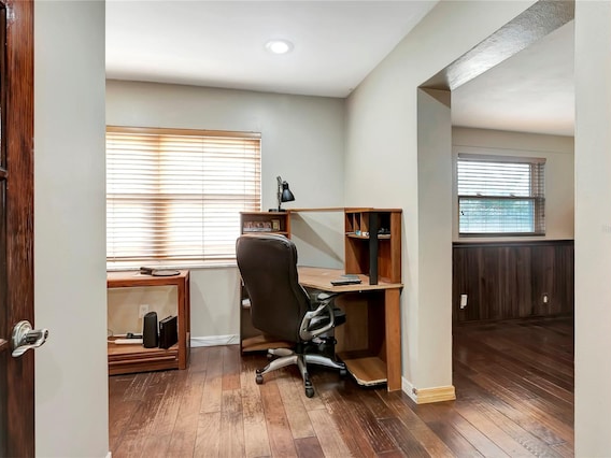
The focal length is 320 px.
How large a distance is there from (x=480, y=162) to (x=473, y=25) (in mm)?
2675

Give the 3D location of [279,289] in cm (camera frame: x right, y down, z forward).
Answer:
(-18, 42, 221)

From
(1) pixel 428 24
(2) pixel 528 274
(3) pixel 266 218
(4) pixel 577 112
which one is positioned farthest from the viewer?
(2) pixel 528 274

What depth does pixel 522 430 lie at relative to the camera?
1.88 metres

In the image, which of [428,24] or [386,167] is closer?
[428,24]

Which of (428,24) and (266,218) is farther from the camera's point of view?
(266,218)

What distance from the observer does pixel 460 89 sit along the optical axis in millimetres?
2876

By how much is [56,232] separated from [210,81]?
2.44 metres

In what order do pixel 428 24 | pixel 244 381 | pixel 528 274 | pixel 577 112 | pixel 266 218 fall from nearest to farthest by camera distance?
1. pixel 577 112
2. pixel 428 24
3. pixel 244 381
4. pixel 266 218
5. pixel 528 274

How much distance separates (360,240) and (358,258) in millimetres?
163

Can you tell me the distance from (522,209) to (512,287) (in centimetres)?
100

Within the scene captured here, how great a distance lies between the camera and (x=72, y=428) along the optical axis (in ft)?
3.74

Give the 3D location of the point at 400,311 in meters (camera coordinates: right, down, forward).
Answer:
(0.70, 0.61, 2.41)

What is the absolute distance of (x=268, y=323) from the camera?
236cm

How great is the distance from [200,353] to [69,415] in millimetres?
1935

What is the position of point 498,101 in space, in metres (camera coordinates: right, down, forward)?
(1.85, -1.23, 3.16)

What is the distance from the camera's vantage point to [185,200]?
317cm

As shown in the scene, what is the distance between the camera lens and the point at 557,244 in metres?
4.15

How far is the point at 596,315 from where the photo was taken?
110 centimetres

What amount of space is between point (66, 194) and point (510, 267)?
14.4 ft

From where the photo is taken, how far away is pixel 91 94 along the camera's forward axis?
1299mm

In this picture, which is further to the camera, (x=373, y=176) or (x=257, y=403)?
(x=373, y=176)

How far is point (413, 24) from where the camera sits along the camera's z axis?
2.15 metres
